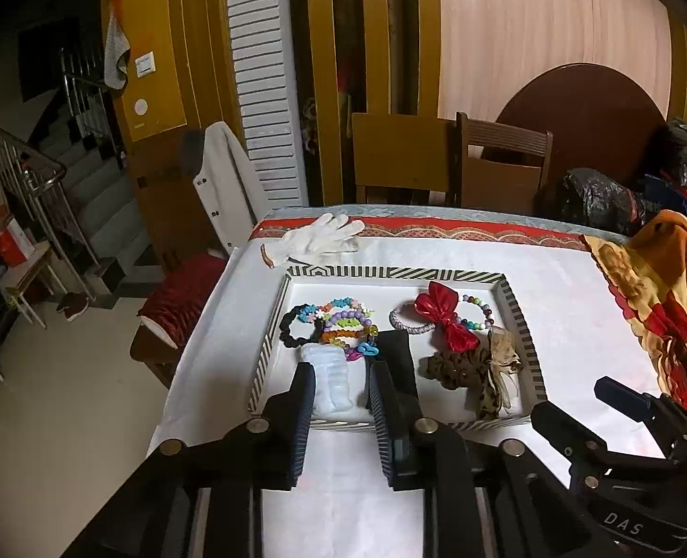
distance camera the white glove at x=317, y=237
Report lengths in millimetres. 526 mm
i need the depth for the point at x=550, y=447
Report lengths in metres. 0.232 m
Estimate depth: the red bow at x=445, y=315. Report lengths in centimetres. 36.0 cm
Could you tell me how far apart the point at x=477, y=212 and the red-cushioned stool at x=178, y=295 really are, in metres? 0.968 m
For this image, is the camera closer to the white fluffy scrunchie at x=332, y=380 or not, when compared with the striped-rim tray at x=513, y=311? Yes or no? Yes
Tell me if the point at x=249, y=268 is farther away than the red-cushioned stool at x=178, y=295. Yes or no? No
